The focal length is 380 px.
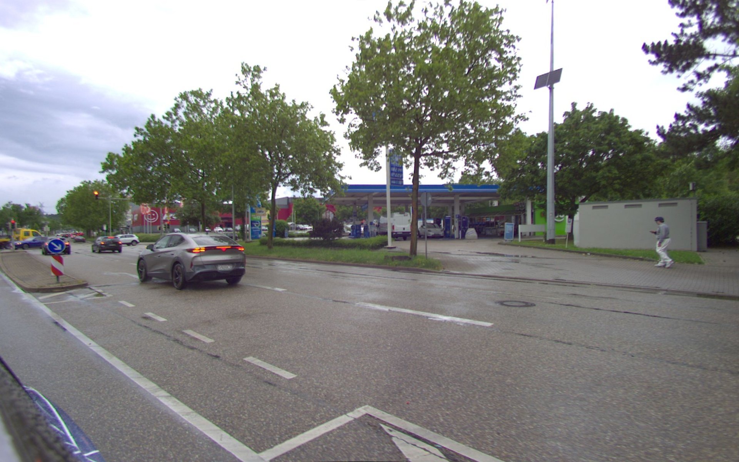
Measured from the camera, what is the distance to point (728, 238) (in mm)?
23034

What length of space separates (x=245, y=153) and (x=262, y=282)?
1252cm

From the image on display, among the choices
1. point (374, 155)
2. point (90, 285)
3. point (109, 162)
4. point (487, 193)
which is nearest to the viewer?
point (90, 285)

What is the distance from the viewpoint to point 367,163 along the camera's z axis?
19.2 meters

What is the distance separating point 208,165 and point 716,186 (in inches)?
2079

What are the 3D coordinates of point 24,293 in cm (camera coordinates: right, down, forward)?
(-960, 176, 1086)

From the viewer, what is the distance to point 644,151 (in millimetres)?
28496

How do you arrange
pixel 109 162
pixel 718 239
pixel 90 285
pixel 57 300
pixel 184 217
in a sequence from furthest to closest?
pixel 184 217 > pixel 109 162 > pixel 718 239 > pixel 90 285 > pixel 57 300

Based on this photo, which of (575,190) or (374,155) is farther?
(575,190)

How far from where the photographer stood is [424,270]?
1556 centimetres

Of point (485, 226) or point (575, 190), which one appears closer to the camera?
point (575, 190)

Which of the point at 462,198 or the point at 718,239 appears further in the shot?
the point at 462,198

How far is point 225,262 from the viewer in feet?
33.0

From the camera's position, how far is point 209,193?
103ft

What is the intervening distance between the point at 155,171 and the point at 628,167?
3499 centimetres

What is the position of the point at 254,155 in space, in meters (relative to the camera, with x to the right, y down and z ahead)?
(-6.96, -4.58, 24.51)

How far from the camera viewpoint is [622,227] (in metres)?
21.8

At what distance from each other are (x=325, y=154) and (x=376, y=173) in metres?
5.33

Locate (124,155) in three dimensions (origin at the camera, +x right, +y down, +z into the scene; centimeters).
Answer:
(-1859, -560, 2987)

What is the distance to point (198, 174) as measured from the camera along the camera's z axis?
31864mm

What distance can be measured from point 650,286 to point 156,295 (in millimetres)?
13316

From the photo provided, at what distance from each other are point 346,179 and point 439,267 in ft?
48.3

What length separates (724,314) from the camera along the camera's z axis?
682 cm
